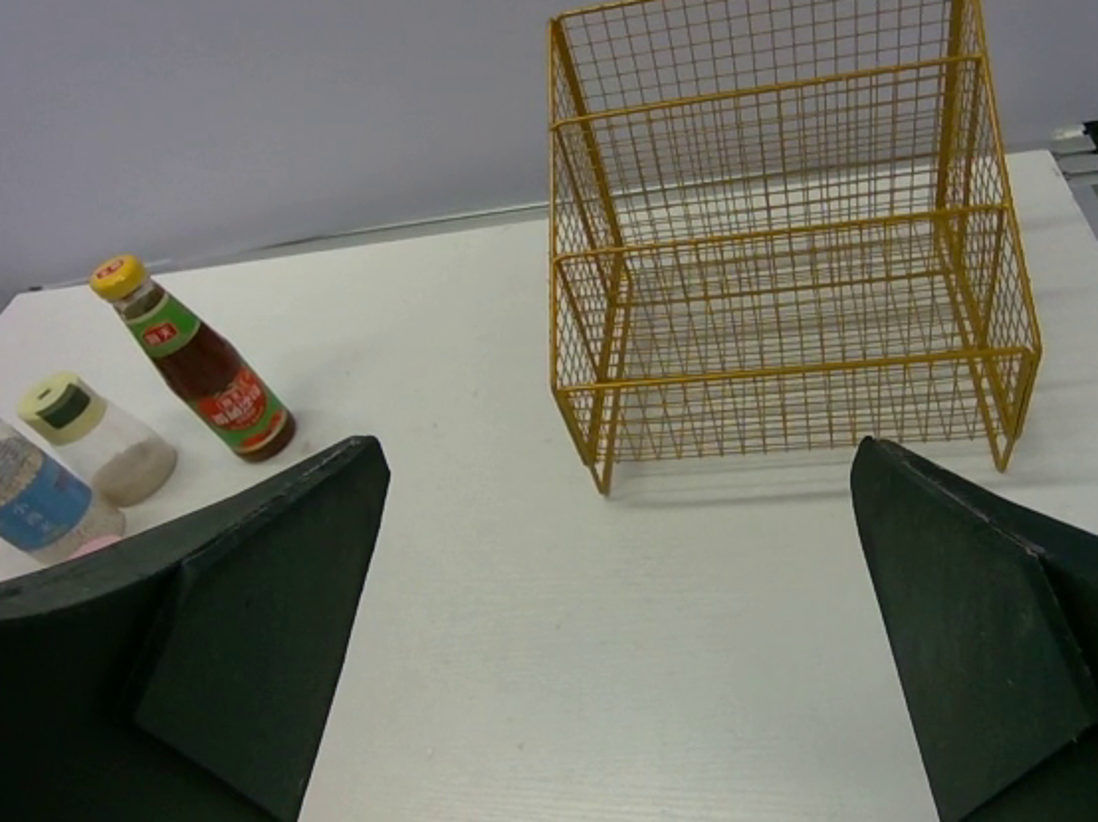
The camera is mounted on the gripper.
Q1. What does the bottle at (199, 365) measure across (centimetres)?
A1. Somewhere near 4.7 centimetres.

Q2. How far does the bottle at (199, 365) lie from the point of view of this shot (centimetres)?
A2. Depth: 54.9 centimetres.

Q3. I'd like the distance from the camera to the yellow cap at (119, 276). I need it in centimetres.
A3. Its depth is about 50.0 centimetres.

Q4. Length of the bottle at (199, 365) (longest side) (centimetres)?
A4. It's about 18.8 centimetres long.

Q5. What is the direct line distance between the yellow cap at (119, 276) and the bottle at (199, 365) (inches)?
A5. It's about 3.2 inches.

